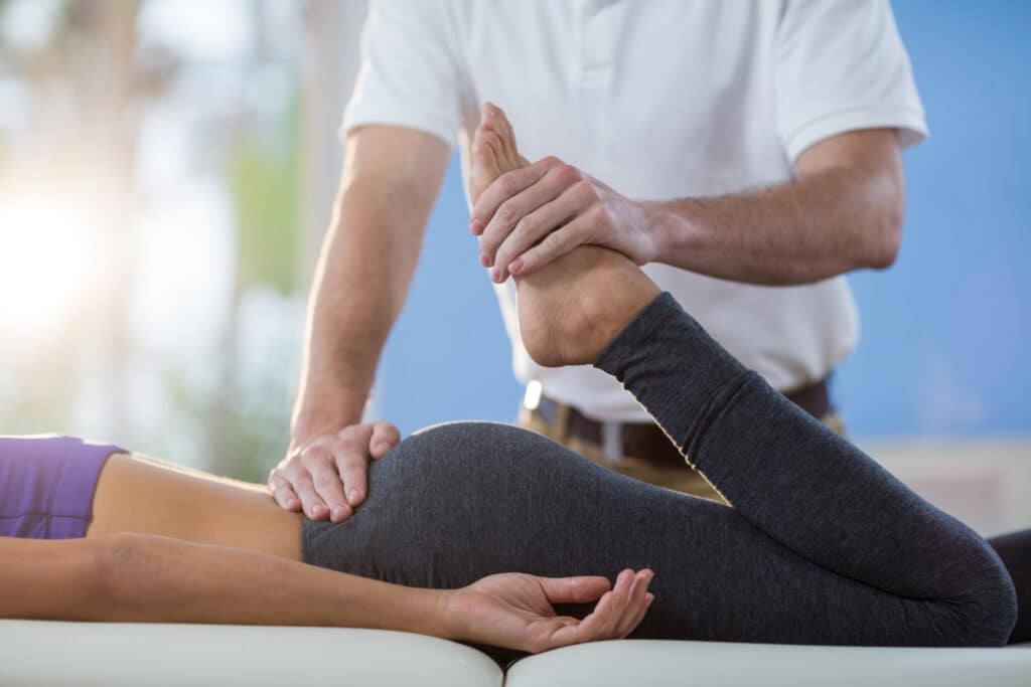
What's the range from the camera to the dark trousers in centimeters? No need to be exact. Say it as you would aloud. One hundred twenty centimetres.
